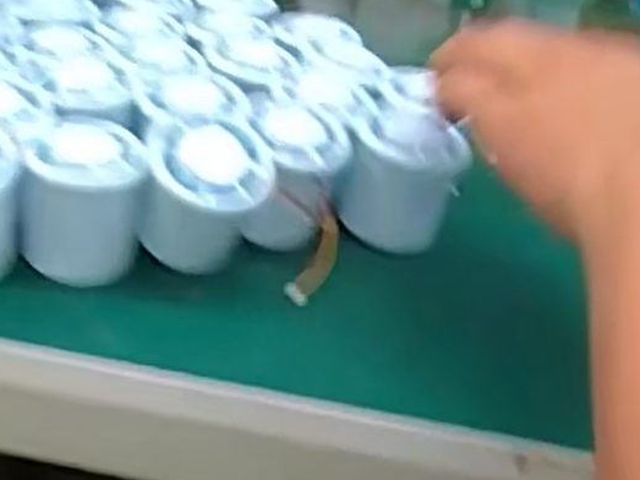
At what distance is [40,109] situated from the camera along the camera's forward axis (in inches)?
17.04

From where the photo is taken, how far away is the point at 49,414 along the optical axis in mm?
385

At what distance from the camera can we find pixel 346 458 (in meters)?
0.39

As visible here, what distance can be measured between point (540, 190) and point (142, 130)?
185mm

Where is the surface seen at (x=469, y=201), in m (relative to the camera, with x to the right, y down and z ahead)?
(0.083, -0.023, 0.540)

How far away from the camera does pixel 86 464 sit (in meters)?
0.40

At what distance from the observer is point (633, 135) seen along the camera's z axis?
12.49 inches

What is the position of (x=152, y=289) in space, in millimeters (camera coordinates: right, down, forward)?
(-78, 23, 429)

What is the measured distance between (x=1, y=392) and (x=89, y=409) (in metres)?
0.04

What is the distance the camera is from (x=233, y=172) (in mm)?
413

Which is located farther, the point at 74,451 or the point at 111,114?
the point at 111,114

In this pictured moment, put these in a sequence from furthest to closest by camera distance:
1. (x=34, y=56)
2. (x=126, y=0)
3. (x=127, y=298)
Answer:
1. (x=126, y=0)
2. (x=34, y=56)
3. (x=127, y=298)

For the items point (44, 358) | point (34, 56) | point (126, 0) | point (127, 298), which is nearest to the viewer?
point (44, 358)

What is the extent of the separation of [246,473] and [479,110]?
7.10 inches

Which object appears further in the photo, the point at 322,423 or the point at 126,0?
the point at 126,0

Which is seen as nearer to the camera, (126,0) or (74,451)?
(74,451)

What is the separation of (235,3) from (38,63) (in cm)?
18.1

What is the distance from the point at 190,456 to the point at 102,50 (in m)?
0.24

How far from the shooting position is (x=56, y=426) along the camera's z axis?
389mm

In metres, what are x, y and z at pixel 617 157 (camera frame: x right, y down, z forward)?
(0.096, -0.028, 0.318)

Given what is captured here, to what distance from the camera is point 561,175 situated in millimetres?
341

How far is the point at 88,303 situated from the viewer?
1.387ft

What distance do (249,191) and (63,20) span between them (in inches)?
8.05
